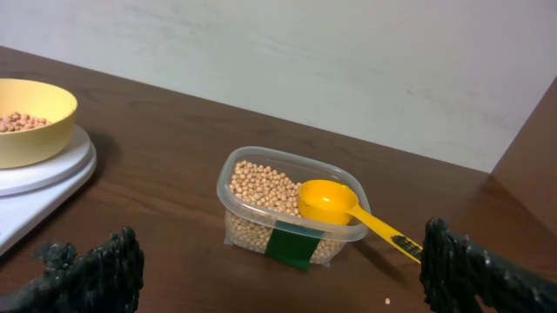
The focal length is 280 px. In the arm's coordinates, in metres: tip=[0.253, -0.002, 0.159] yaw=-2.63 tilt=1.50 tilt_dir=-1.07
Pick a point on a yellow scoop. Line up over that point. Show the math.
Yellow scoop: pixel (327, 199)
Going straight down, the gripper lands: below the picture
Offset right in the picture ≈ 0.083 m
Offset up in the picture ≈ 0.191 m
Picture right, in the arm's axes = (cos(yaw), sin(yaw)) = (cos(-2.63), sin(-2.63)) = (-0.872, -0.490)
Picture up, in the arm's axes = (-sin(yaw), cos(yaw)) = (0.490, -0.872)
Move = offset right · picture right + offset up · picture up = 0.083 · (-0.872, -0.490) + 0.191 · (0.490, -0.872) = (0.021, -0.207) m
Goal = tip + move = (0.253, -0.002) + (0.021, -0.207) = (0.274, -0.209) m
Distance to move = √(0.021² + (-0.207)²) = 0.208 m
Lined up already (within 0.02 m)? 0.208 ≥ 0.02, so no
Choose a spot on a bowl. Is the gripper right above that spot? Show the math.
Bowl: pixel (33, 98)
Going straight down, the gripper lands: below the picture
Offset right in the picture ≈ -0.264 m
Offset up in the picture ≈ 0.238 m
Picture right, in the arm's axes = (cos(yaw), sin(yaw)) = (cos(-2.63), sin(-2.63)) = (-0.872, -0.490)
Picture up, in the arm's axes = (-sin(yaw), cos(yaw)) = (0.490, -0.872)
Move = offset right · picture right + offset up · picture up = -0.264 · (-0.872, -0.490) + 0.238 · (0.490, -0.872) = (0.347, -0.078) m
Goal = tip + move = (0.253, -0.002) + (0.347, -0.078) = (0.600, -0.080) m
Distance to move = √(0.347² + (-0.078)²) = 0.356 m
Lined up (within 0.02 m)? 0.356 ≥ 0.02, so no
